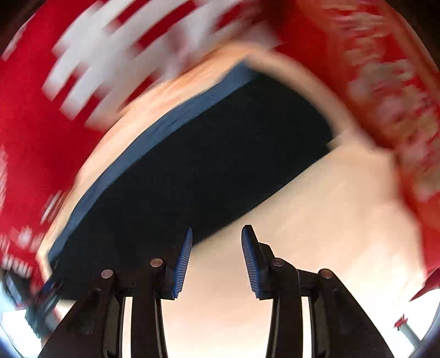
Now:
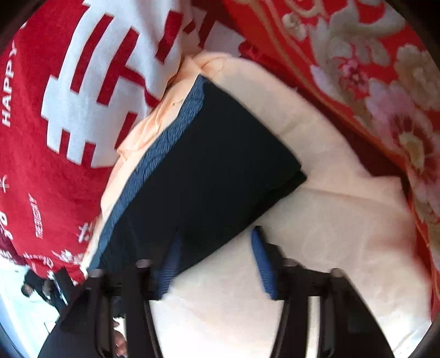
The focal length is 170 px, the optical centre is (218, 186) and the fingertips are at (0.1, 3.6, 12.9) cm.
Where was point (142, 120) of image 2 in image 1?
[165, 82]
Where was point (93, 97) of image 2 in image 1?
[125, 45]
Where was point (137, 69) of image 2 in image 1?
[187, 31]
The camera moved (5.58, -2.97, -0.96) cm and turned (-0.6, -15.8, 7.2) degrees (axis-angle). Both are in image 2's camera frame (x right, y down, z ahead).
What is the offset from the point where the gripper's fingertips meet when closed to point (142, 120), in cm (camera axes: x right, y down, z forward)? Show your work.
Match in image 1: (165, 82)
Lens distortion: too large to triangulate
Depth by eye ~ 23.5 cm
Right of the camera ~ -11.9 cm
Down from the camera ~ -10.5 cm
From the fingertips = (right, down, depth) - fingertips = (-11.9, -10.5, 23.5) - (0.1, 3.6, 12.9) = (-12.0, -14.1, 10.6) cm
Between the fingers? no
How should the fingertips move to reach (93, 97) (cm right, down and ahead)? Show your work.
Match in image 1: (125, 45)
Lens distortion: too large to triangulate
Depth by eye ~ 17.0 cm
Right of the camera ~ -17.9 cm
Down from the camera ~ -12.8 cm
From the fingertips = (right, down, depth) - fingertips = (-17.9, -12.8, 17.0) - (0.1, 3.6, 12.9) = (-18.0, -16.4, 4.1) cm
Between the fingers? no
